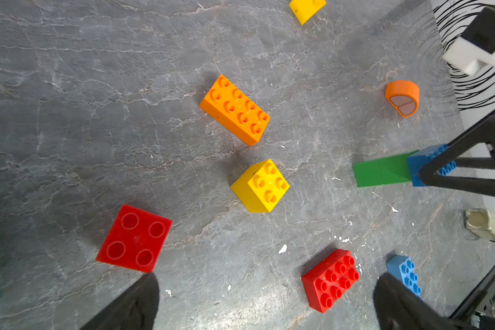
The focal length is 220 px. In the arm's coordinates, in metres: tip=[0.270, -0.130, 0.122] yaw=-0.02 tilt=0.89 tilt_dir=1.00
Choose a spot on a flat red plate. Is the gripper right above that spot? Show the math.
Flat red plate: at (135, 238)
Where the gripper would land: (194, 249)
Error right in the picture ≈ -0.047 m
Error up in the picture ≈ 0.012 m
Picture right, in the arm's axes = (cos(yaw), sin(yaw)) = (cos(-0.02), sin(-0.02)) = (1.000, -0.020)
Picture up, in the arm's axes = (-sin(yaw), cos(yaw)) = (0.020, 1.000)
Move = error right × picture right + error up × picture up = -0.047 × (1.000, -0.020) + 0.012 × (0.020, 1.000) = (-0.047, 0.013) m
New position = tip + move = (0.270, -0.130) + (-0.047, 0.013) = (0.223, -0.117) m
Distance to move = √((-0.047)² + 0.013²) = 0.049 m
Lined up (within 0.02 m)? 0.049 ≥ 0.02, so no
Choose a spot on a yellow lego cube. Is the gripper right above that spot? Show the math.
Yellow lego cube: at (259, 185)
Where the gripper would land: (194, 249)
Error right in the picture ≈ 0.040 m
Error up in the picture ≈ 0.048 m
Picture right, in the arm's axes = (cos(yaw), sin(yaw)) = (cos(-0.02), sin(-0.02)) = (1.000, -0.020)
Picture up, in the arm's axes = (-sin(yaw), cos(yaw)) = (0.020, 1.000)
Move = error right × picture right + error up × picture up = 0.040 × (1.000, -0.020) + 0.048 × (0.020, 1.000) = (0.041, 0.047) m
New position = tip + move = (0.270, -0.130) + (0.041, 0.047) = (0.311, -0.083) m
Distance to move = √(0.041² + 0.047²) = 0.062 m
Lined up (within 0.02 m)? 0.062 ≥ 0.02, so no
